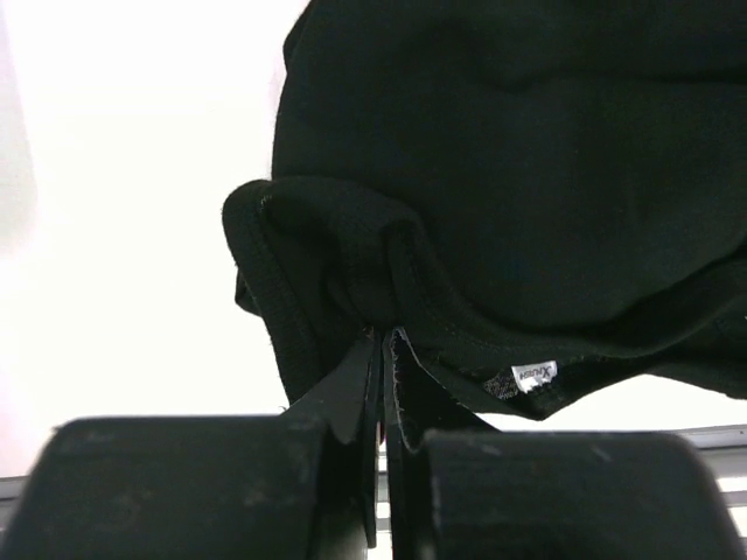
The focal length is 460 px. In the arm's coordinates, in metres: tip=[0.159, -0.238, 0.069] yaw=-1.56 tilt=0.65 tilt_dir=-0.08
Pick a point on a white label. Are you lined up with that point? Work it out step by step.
White label: at (532, 376)
Where the gripper would land, going straight down: (379, 324)
Offset right in the image ≈ 0.067 m
Offset up in the image ≈ -0.033 m
Image right, in the arm's axes = (cos(yaw), sin(yaw)) = (cos(-1.56), sin(-1.56)) = (0.011, -1.000)
Image up, in the arm's axes = (-sin(yaw), cos(yaw)) = (1.000, 0.011)
Move = offset right × image right + offset up × image up = 0.067 × (0.011, -1.000) + (-0.033) × (1.000, 0.011) = (-0.032, -0.067) m
Goal = tip + move = (0.159, -0.238) + (-0.032, -0.067) = (0.127, -0.305) m
Length of the move = √((-0.032)² + (-0.067)²) = 0.074 m
Lined up (within 0.02 m)? 0.074 ≥ 0.02, so no
